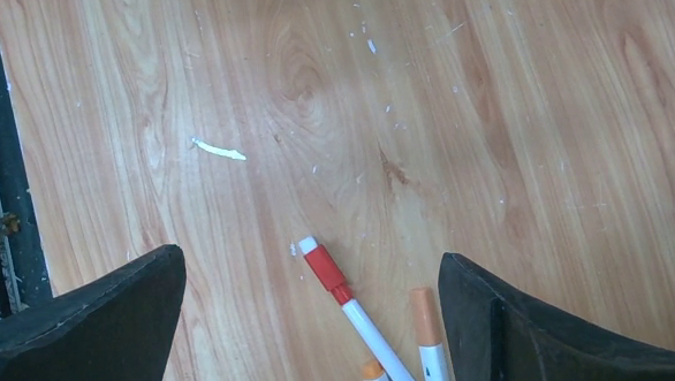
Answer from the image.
[request] Depth to the surface at (4, 166), please. Answer in a sentence.
[reply] It's 0.283 m away.
[request] What's the depth of the surface at (144, 376) in this frame? Tell me briefly.
[reply] About 0.116 m.
[request] Could you estimate how far the surface at (664, 252) is from the camera? Answer in a sentence.
[reply] The depth is 0.277 m.
[request] how far apart the surface at (324, 44) and the surface at (333, 312)
Answer in a sentence.
[reply] The distance is about 0.153 m.
